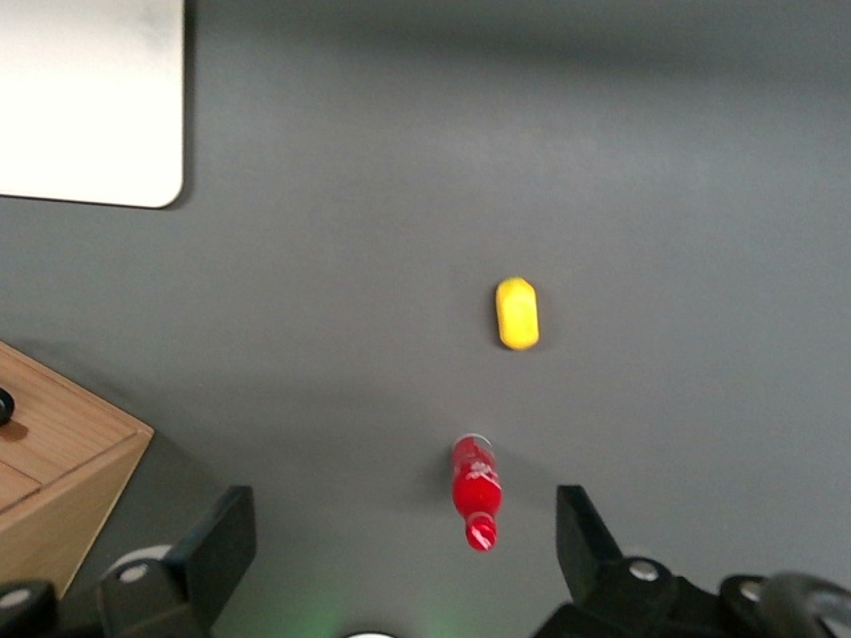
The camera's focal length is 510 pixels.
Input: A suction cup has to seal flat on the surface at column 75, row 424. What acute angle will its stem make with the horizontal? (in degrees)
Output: 0
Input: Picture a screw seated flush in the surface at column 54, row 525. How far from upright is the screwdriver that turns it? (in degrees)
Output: 89
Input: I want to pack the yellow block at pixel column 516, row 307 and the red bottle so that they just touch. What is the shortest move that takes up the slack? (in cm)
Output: 12.0
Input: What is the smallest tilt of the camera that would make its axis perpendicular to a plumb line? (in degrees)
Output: 81
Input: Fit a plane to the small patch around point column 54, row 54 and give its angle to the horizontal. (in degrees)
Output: 0
